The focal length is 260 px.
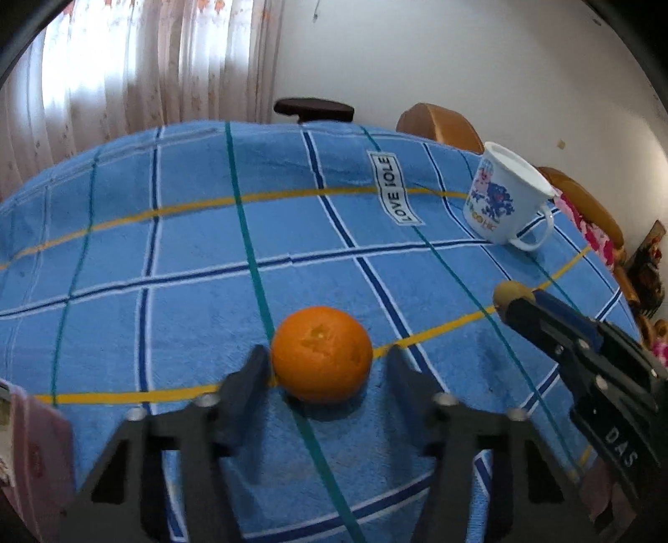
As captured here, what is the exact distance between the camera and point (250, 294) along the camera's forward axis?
15.2 cm

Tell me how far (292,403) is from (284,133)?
229 mm

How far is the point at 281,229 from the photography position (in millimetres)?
195

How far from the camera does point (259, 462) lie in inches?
3.63

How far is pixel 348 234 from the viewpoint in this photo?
20.6cm

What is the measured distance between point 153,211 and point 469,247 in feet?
0.999

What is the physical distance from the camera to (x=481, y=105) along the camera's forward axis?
1517 millimetres

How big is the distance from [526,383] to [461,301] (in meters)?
0.084

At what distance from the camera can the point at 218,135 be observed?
0.196 meters

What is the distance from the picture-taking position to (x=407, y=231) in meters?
0.226

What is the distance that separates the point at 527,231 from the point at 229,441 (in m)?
0.375

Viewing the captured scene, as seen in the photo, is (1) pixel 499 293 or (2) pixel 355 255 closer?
(1) pixel 499 293

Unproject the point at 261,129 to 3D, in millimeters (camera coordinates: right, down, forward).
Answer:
(-63, -152, 210)

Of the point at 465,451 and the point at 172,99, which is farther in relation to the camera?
the point at 172,99

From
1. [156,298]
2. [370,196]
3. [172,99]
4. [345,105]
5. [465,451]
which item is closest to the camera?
[465,451]

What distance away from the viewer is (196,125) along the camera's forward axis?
198 mm

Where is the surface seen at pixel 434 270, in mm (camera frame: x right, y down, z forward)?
(88, -13, 195)
